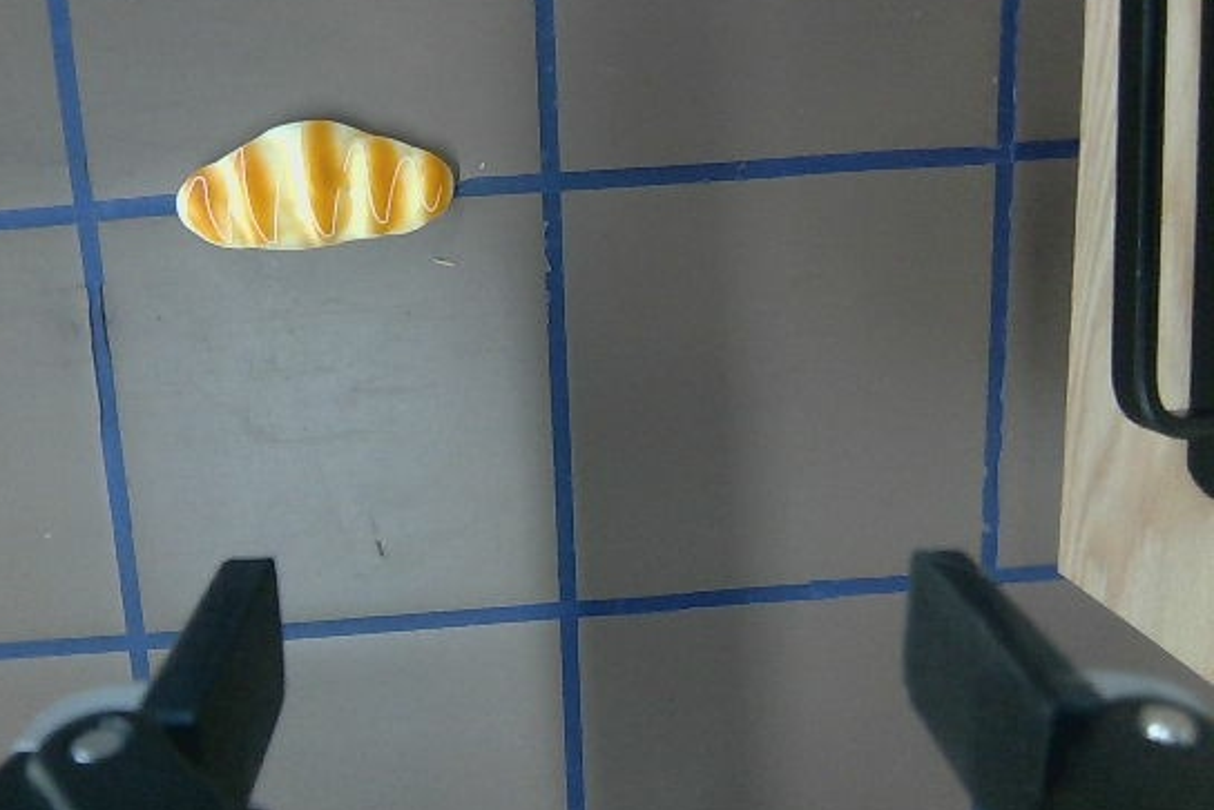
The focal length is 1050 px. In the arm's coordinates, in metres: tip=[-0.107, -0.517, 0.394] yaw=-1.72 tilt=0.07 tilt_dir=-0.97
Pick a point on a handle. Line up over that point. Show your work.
Handle: at (1148, 148)
Going straight down, the gripper lands at: (520, 273)
Offset right in the image ≈ 0.186 m
Offset up in the image ≈ 0.061 m
Image right, in the arm's axes = (cos(yaw), sin(yaw)) = (cos(-1.72), sin(-1.72)) = (-0.149, -0.989)
Image up, in the arm's axes = (-sin(yaw), cos(yaw)) = (0.989, -0.149)
Move = offset right · image right + offset up · image up = 0.186 · (-0.149, -0.989) + 0.061 · (0.989, -0.149) = (0.033, -0.193) m
Target = tip + move = (-0.107, -0.517) + (0.033, -0.193) = (-0.074, -0.710) m
Length of the move = √(0.033² + (-0.193)²) = 0.196 m
Lined up already (within 0.02 m)? 0.196 ≥ 0.02, so no
